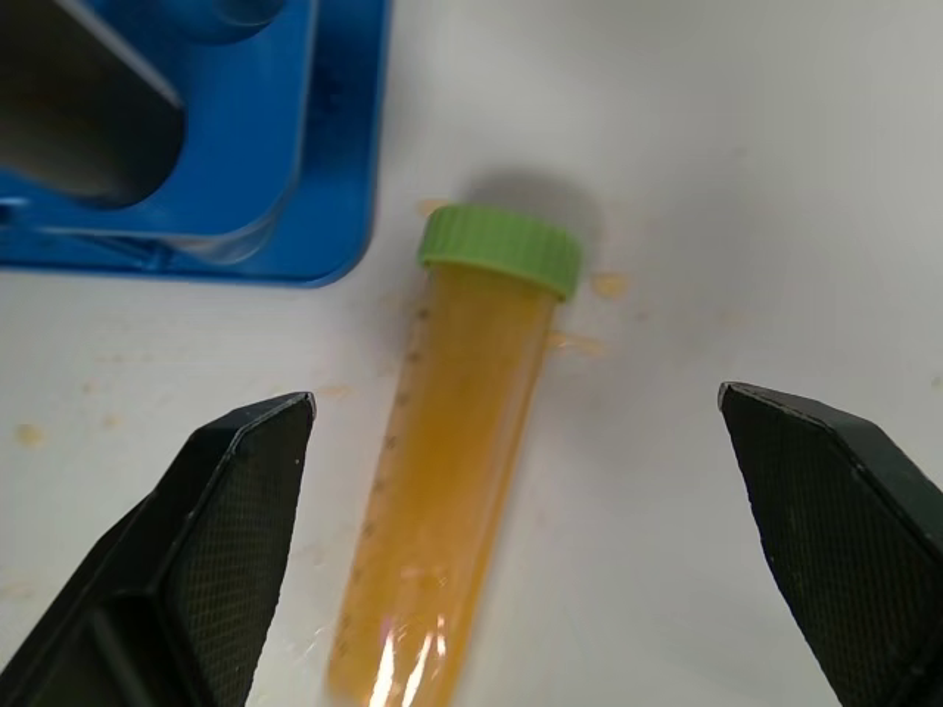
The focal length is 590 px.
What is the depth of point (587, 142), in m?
0.152
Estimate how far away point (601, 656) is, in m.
0.136
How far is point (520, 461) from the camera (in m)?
0.146
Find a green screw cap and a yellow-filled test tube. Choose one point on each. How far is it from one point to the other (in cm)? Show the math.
Green screw cap: pixel (500, 251), depth ≈ 12.4 cm
Yellow-filled test tube: pixel (442, 472), depth ≈ 13.1 cm
Offset in the image plane ≈ 5.0 cm
Depth offset = 13.1 − 12.4 = 0.7 cm
Straight-line distance = √(offset in the image plane² + depth offset²) = √(5.0² + 0.7²) = 5.0 cm
